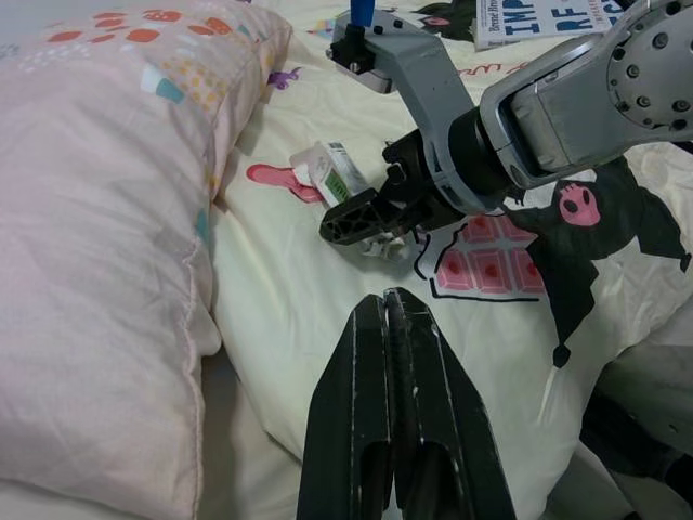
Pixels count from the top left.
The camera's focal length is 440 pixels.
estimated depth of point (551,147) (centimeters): 20.3
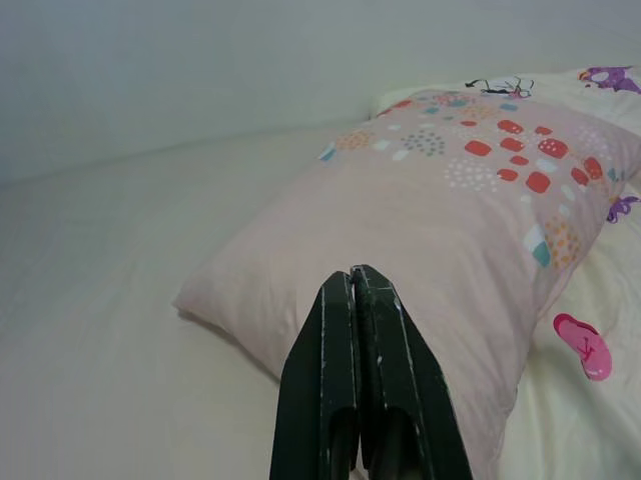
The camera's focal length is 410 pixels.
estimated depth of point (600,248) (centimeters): 51.7
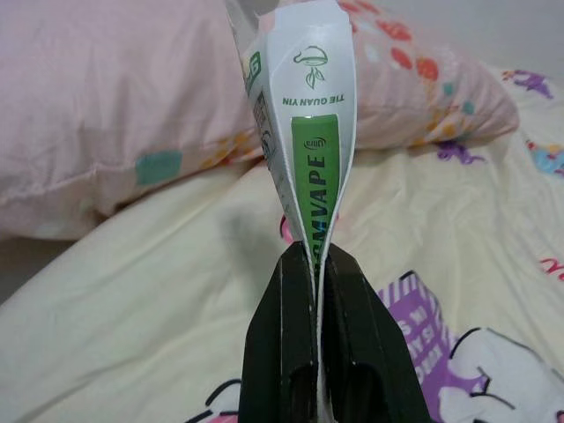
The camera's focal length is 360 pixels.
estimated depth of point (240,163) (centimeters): 30.9
